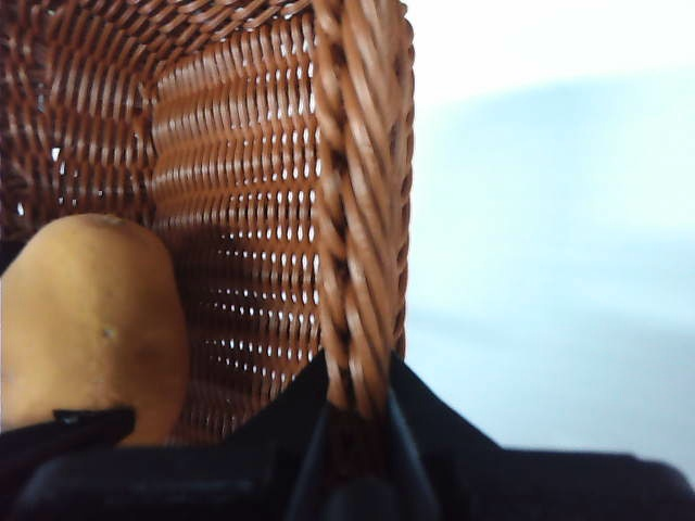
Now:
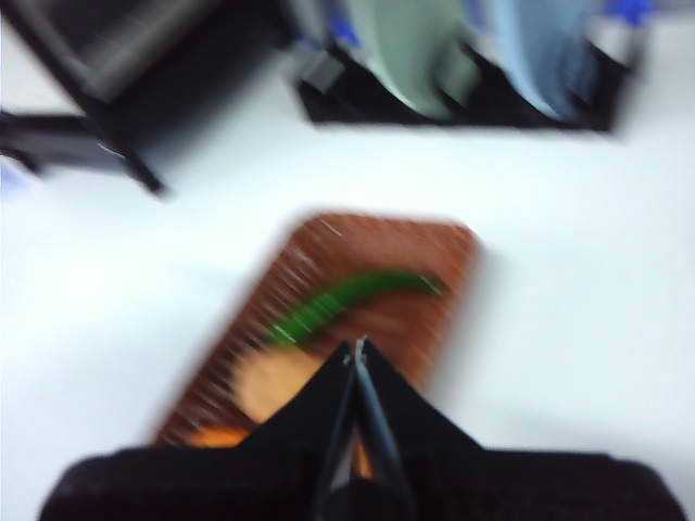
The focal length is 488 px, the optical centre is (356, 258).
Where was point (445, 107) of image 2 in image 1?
out of view
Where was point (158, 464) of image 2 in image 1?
on the gripper
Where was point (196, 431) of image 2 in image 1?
hidden
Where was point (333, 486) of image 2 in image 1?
on the gripper
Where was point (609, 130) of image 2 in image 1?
out of view
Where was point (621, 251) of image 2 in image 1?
out of view
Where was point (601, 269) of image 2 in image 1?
out of view
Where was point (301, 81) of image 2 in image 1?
out of view
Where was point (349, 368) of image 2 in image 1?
on the gripper
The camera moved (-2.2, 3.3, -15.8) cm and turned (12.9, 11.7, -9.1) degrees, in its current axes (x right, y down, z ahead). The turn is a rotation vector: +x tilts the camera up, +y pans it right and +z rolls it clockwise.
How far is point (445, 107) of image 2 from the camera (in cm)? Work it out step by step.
Same point in image 1: out of view, so can't triangulate
Estimated depth ≈ 58.5 cm
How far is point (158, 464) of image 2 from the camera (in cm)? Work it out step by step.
Same point in image 1: it moves with the camera, so can't triangulate
Estimated depth ≈ 5.5 cm
